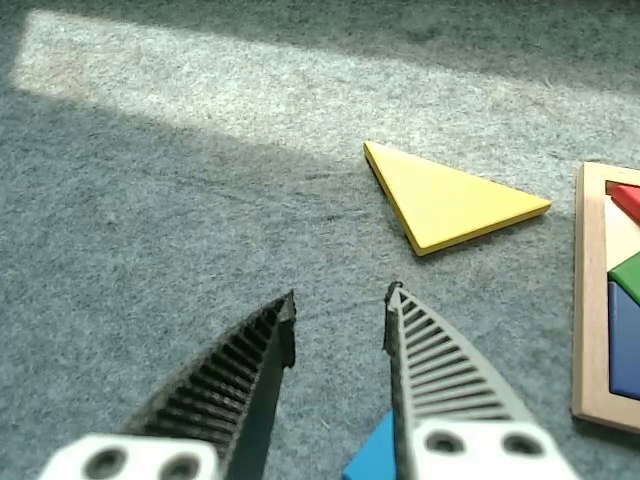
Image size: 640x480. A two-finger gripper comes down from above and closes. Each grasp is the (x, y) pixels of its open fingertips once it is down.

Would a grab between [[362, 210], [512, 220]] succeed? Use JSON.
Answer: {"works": false, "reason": "finger_hits_object"}

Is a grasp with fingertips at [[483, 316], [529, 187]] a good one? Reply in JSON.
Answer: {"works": false, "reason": "slips"}

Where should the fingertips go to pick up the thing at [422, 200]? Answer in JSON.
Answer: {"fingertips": [[393, 257], [479, 170]]}

